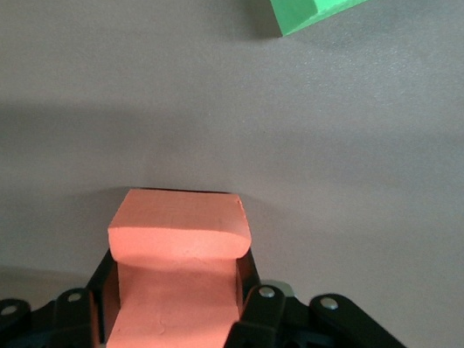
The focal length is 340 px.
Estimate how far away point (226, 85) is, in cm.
19.7
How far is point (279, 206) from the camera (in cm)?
20.7
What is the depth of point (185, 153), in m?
0.203
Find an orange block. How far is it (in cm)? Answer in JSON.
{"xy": [178, 242], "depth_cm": 13.4}
